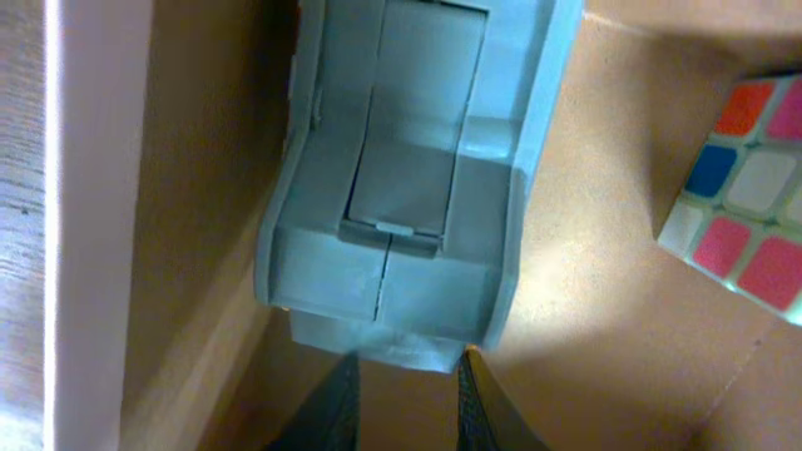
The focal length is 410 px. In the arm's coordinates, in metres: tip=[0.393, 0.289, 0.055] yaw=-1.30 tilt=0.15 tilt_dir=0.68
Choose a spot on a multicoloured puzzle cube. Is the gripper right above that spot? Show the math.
Multicoloured puzzle cube: pixel (731, 232)
Spot straight below the gripper: (407, 269)
Offset right in the image ≈ 0.090 m
Offset up in the image ≈ 0.027 m
Image right, in the arm's axes = (cos(yaw), sin(yaw)) = (cos(-1.30), sin(-1.30)) = (0.267, -0.964)
Image up, in the arm's axes = (-sin(yaw), cos(yaw)) = (0.964, 0.267)
Move = offset right × image right + offset up × image up = 0.090 × (0.267, -0.964) + 0.027 × (0.964, 0.267) = (0.050, -0.080) m
Target = tip + move = (0.393, 0.289) + (0.050, -0.080) = (0.443, 0.209) m
Distance to move = √(0.050² + (-0.080)²) = 0.094 m
Lined up (within 0.02 m)? 0.094 ≥ 0.02, so no
